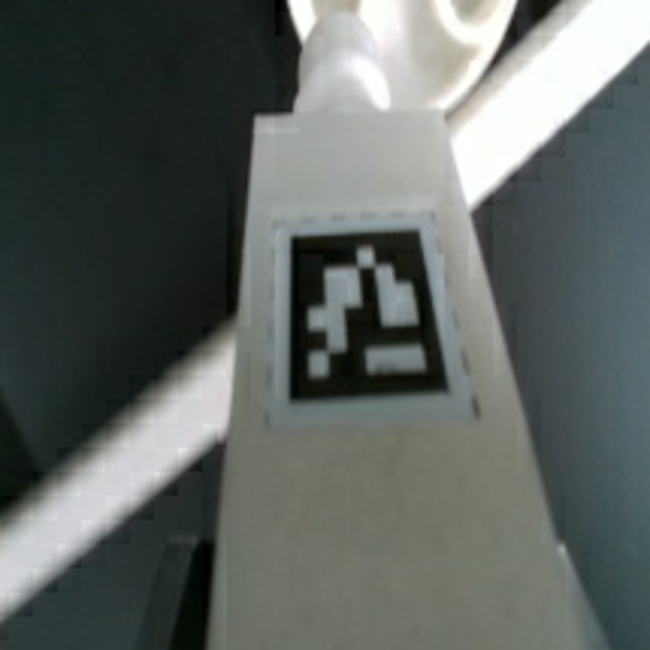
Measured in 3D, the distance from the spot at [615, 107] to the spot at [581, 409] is 9.1 centimetres.
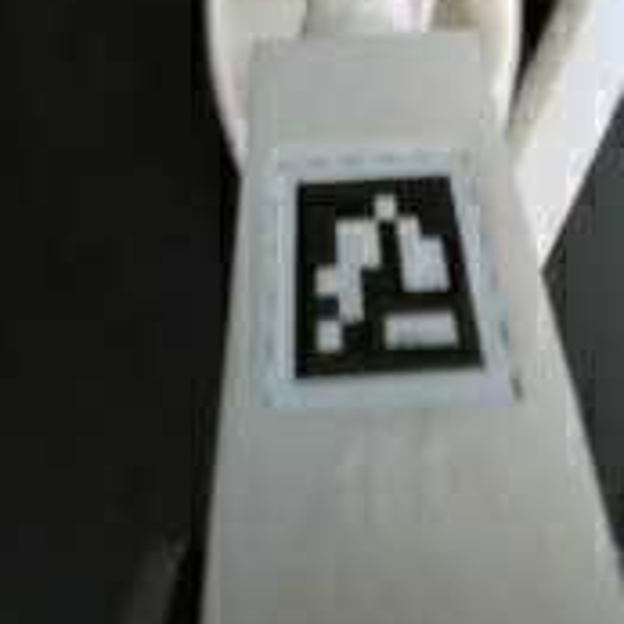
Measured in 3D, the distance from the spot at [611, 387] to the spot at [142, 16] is 20.5 centimetres.
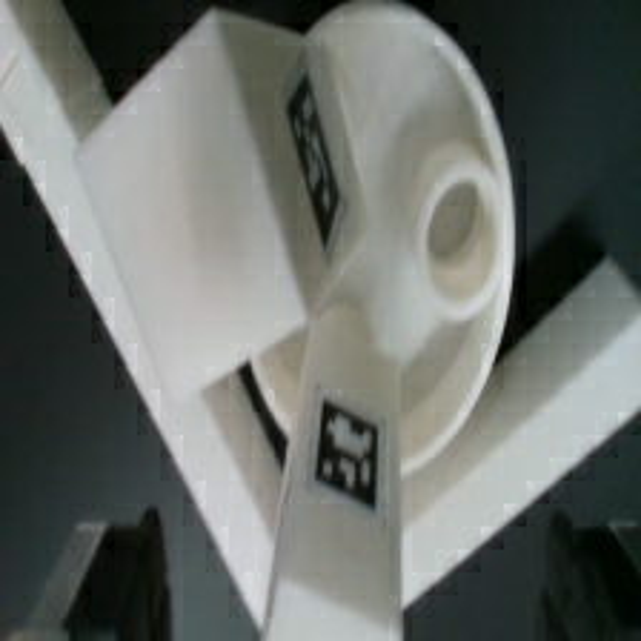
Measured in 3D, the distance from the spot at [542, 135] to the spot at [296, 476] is 12.6 centimetres.
